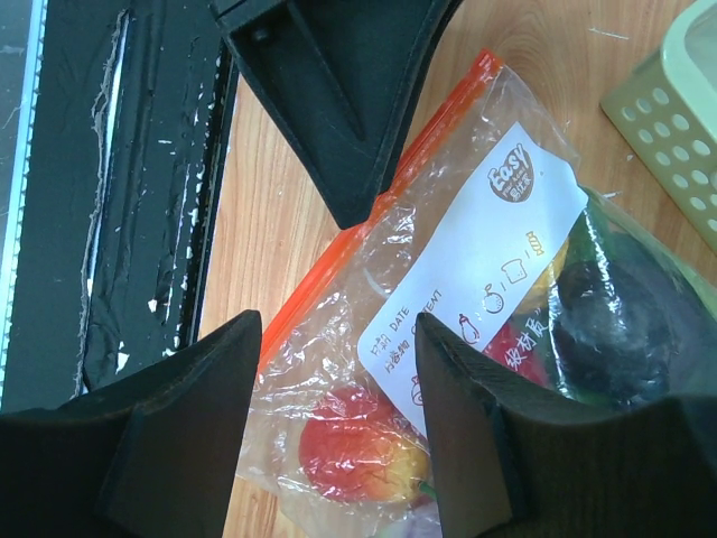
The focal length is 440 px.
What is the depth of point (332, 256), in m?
0.225
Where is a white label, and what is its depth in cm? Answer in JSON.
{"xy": [506, 224], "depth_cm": 19.3}
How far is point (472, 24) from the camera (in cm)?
25.4
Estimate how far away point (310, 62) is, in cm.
14.0
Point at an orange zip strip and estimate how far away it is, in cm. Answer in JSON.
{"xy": [486, 66], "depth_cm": 20.5}
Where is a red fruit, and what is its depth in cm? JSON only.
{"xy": [360, 454], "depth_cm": 20.9}
